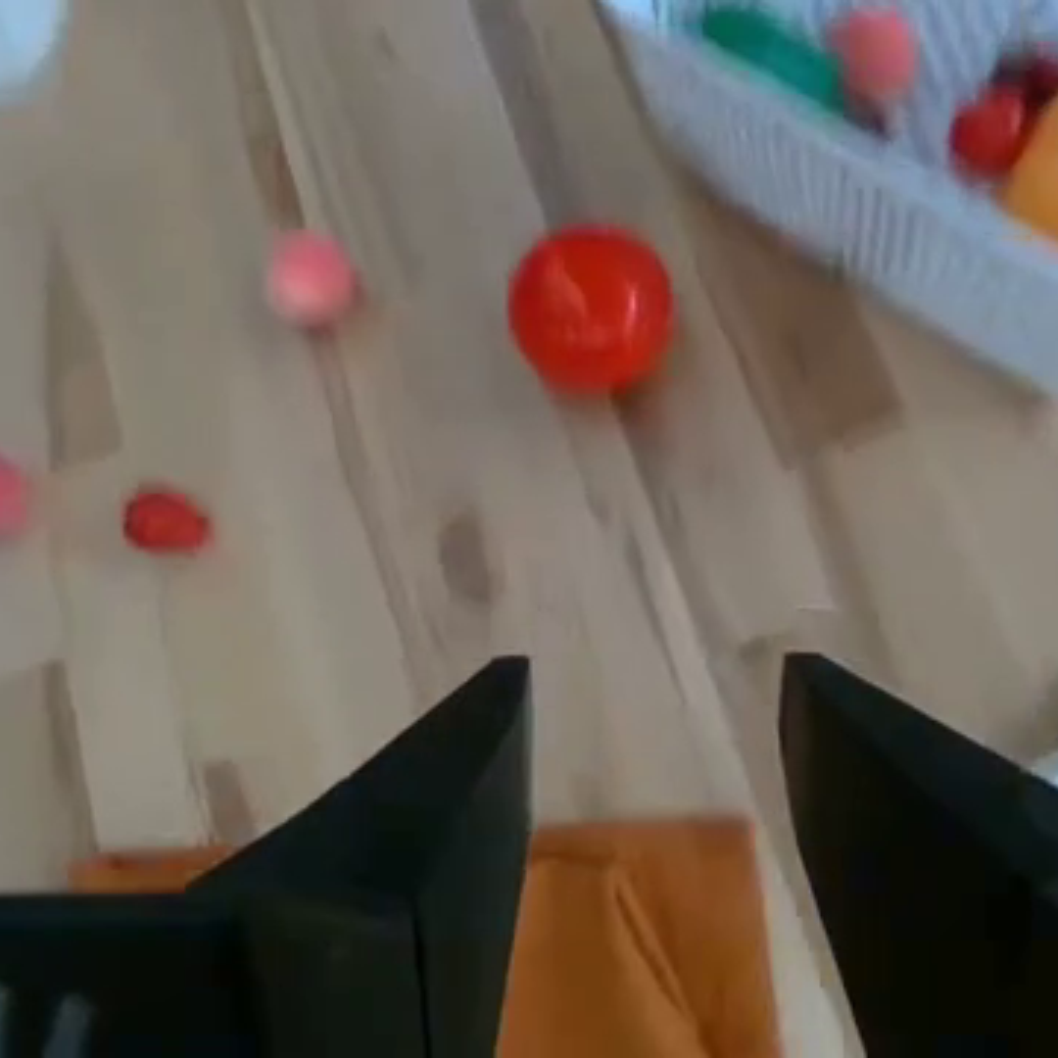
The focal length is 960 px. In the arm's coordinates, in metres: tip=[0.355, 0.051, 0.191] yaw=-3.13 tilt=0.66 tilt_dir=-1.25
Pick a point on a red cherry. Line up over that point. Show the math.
Red cherry: pixel (166, 524)
Spot straight below the gripper: (762, 754)
Offset right in the image: about -0.202 m
Offset up in the image: about 0.078 m
Image right, in the arm's axes = (cos(yaw), sin(yaw)) = (cos(-3.13), sin(-3.13)) = (-1.000, -0.012)
Image up, in the arm's axes = (-sin(yaw), cos(yaw)) = (0.012, -1.000)
Move = offset right * image right + offset up * image up = -0.202 * (-1.000, -0.012) + 0.078 * (0.012, -1.000) = (0.203, -0.076) m
New position = tip + move = (0.355, 0.051) + (0.203, -0.076) = (0.558, -0.025) m
Distance to move = sqrt(0.203^2 + (-0.076)^2) = 0.217 m
Lined up before the move (within 0.02 m)? 0.217 >= 0.02, so no
